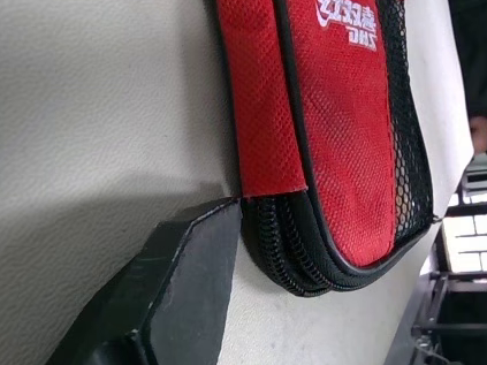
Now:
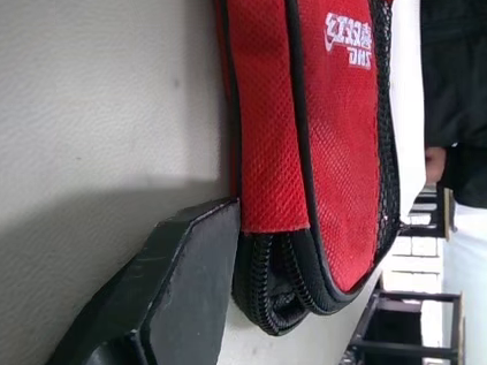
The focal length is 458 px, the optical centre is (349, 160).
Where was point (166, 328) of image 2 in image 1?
on the gripper
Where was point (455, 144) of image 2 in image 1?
out of view
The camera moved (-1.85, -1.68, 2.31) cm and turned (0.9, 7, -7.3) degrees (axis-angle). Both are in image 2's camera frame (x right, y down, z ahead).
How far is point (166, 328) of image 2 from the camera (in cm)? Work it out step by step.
In image 1: it moves with the camera, so can't triangulate
Depth ~ 6.3 cm
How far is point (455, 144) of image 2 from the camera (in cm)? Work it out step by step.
In image 1: out of view, so can't triangulate
Depth ~ 80.0 cm
